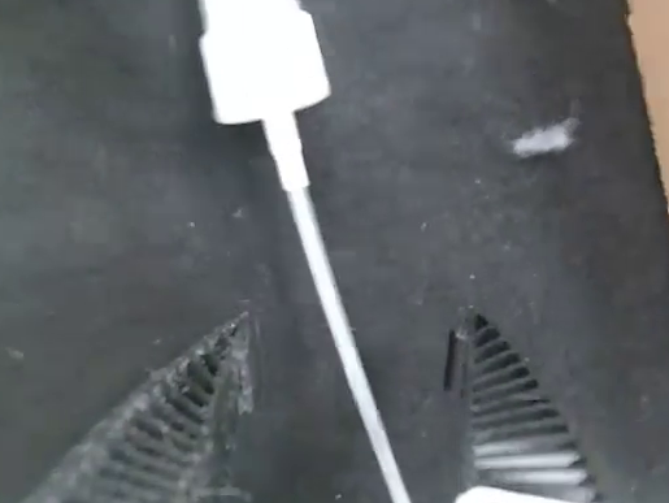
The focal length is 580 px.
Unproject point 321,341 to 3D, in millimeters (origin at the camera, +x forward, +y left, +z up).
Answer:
(136, 3, -21)

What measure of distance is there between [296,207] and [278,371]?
0.039 meters

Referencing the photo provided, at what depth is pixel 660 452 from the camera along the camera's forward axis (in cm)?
15.4

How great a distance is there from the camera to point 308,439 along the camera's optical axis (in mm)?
140

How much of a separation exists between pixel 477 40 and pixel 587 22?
26 mm

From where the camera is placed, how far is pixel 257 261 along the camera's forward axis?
131 millimetres

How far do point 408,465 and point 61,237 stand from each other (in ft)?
0.318

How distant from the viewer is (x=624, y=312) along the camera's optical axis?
145 millimetres

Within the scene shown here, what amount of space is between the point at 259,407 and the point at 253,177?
5.4 cm

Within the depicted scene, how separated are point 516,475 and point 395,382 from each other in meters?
0.052

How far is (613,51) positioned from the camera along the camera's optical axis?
13.4 cm

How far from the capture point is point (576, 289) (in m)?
0.142

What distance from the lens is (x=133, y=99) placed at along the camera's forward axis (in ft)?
0.405

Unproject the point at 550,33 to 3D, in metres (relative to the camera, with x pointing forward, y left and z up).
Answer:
(0.132, -0.048, 0.048)

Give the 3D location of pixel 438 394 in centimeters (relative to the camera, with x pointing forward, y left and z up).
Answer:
(14.2, -2.5, -3.5)

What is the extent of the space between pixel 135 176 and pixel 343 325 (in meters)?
0.057

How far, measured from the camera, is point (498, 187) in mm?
135

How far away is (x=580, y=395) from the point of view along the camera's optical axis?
0.484 feet
